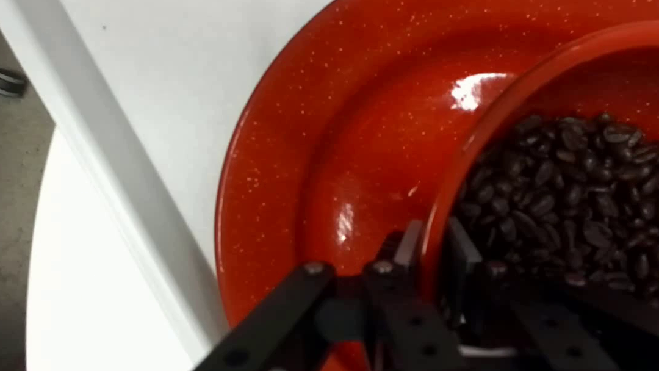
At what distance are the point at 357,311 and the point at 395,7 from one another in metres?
0.134

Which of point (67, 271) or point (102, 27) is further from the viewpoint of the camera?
point (67, 271)

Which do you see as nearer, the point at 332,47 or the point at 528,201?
the point at 528,201

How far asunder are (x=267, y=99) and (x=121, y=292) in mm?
140

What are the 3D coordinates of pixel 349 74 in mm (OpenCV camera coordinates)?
(9, -49, 198)

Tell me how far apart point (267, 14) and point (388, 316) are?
170 mm

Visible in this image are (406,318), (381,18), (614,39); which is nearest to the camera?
(406,318)

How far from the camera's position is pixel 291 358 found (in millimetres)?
91

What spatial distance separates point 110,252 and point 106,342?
0.053 meters

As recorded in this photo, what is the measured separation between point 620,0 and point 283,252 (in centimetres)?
17.8

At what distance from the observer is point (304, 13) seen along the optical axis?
21.8cm

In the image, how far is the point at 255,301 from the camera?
20.8 centimetres

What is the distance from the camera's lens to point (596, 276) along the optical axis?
0.164 metres

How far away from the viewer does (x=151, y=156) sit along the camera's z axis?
0.234 meters

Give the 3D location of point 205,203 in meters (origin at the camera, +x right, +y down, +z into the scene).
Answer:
(-0.064, 0.009, 0.232)

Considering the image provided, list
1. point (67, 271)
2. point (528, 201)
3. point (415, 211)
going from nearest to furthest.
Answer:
point (528, 201)
point (415, 211)
point (67, 271)

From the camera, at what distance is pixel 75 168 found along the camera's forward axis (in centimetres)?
24.4

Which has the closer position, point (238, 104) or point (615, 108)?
point (615, 108)

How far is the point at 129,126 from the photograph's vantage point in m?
0.233

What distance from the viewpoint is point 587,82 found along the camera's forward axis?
0.159 meters

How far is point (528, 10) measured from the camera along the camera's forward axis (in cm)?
18.9

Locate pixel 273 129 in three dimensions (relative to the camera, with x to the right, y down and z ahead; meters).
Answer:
(-0.025, -0.025, 0.200)
